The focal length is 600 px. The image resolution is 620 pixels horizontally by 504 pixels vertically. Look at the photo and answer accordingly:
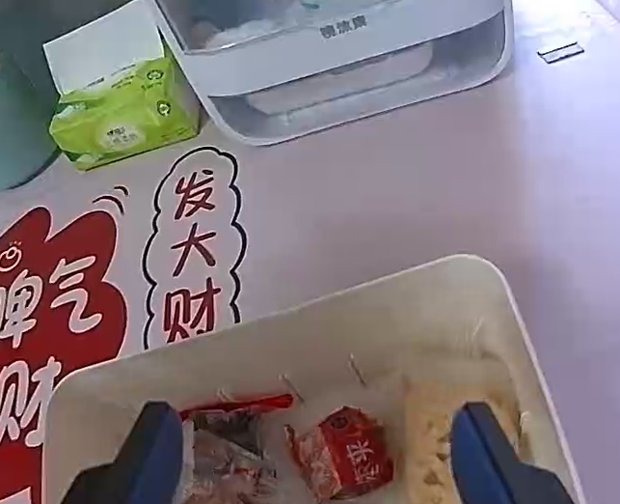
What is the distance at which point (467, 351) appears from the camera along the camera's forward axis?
12.14 inches

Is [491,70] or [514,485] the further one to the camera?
[491,70]

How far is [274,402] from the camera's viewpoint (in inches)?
12.81

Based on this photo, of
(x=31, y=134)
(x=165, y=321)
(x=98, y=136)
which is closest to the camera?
(x=165, y=321)

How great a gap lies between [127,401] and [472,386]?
0.621 feet

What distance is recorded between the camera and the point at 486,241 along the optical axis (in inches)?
14.51

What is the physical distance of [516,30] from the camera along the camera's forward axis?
0.481 meters

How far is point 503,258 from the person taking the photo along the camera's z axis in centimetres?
35.8

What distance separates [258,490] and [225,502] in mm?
22

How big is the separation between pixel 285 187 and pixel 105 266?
0.163 metres

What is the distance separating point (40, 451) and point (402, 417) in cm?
26.1

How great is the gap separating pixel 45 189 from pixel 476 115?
422mm

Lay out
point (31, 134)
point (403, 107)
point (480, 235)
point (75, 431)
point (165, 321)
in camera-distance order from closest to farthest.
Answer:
1. point (75, 431)
2. point (480, 235)
3. point (165, 321)
4. point (403, 107)
5. point (31, 134)

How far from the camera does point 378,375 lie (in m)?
0.322

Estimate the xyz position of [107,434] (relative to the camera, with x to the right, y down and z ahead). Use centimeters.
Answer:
(-11.8, 10.6, 31.6)

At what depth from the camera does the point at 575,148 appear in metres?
0.389

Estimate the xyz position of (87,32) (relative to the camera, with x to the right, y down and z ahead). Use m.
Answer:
(-0.212, -0.209, 0.506)

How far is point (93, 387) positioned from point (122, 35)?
1.131ft

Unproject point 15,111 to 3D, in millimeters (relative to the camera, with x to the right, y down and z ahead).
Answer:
(-300, -144, 537)

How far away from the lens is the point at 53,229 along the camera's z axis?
1.706ft

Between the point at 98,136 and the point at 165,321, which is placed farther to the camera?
the point at 98,136

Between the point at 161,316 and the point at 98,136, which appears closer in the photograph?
the point at 161,316

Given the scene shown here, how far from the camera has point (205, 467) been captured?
0.997ft
